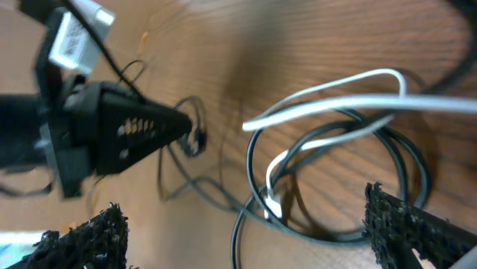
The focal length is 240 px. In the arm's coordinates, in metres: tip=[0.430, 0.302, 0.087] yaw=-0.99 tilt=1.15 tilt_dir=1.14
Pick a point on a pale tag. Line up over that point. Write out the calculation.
Pale tag: at (74, 33)
Going straight down, the gripper lands at: (351, 233)
Gap right in the image ≈ -0.071 m
Gap up in the image ≈ 0.110 m
Image right, in the arm's axes = (cos(yaw), sin(yaw)) = (cos(-0.99), sin(-0.99)) = (0.549, -0.836)
Image up, in the arm's axes = (-sin(yaw), cos(yaw)) = (0.836, 0.549)
Move = gap right · image right + gap up · image up = -0.071 · (0.549, -0.836) + 0.110 · (0.836, 0.549) = (0.053, 0.120) m
Target = tip + move = (0.430, 0.302) + (0.053, 0.120) = (0.483, 0.422) m
Distance to move = √(0.053² + 0.120²) = 0.131 m
Lined up to begin with (within 0.02 m)? 0.131 ≥ 0.02, so no
